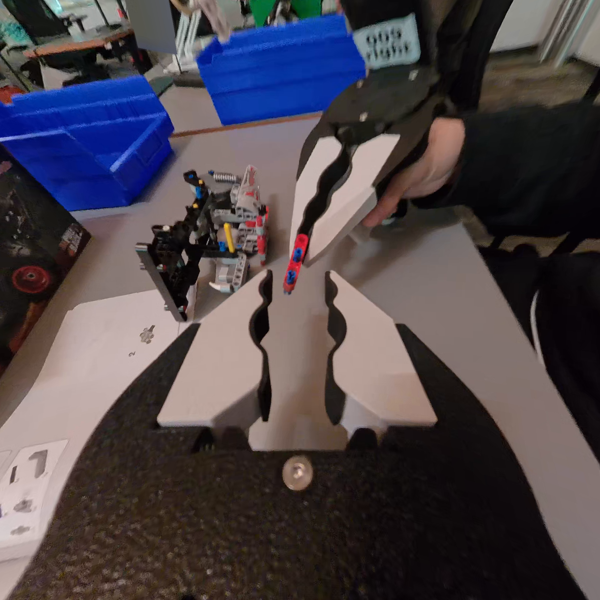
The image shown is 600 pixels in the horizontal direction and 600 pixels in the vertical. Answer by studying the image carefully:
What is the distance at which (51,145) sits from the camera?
292mm

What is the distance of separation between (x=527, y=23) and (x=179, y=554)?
14.519 ft

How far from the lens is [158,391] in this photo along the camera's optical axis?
0.229 ft

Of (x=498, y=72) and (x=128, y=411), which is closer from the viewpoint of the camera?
(x=128, y=411)

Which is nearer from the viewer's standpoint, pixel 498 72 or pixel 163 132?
pixel 163 132

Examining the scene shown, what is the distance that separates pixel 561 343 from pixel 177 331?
13.01 inches

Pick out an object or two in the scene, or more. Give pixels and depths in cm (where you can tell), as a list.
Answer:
- open instruction booklet (107, 341): 22.9 cm
- red beam (293, 263): 15.7 cm
- partly built model (211, 237)

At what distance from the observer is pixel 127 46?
2.427 m

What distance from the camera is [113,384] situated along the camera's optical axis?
20.2 centimetres

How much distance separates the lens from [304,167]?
192mm

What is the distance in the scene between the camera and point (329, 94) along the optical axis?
470mm

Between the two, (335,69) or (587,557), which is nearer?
(587,557)

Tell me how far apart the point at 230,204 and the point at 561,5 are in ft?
13.809

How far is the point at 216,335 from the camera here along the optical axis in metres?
0.090

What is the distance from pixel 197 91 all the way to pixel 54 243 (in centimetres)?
64.7

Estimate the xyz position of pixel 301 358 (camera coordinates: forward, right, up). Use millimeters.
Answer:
(199, 1, -46)

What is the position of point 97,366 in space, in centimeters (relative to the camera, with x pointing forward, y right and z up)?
(21.5, -17.3, -5.6)

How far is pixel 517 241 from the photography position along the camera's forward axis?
1.101 m
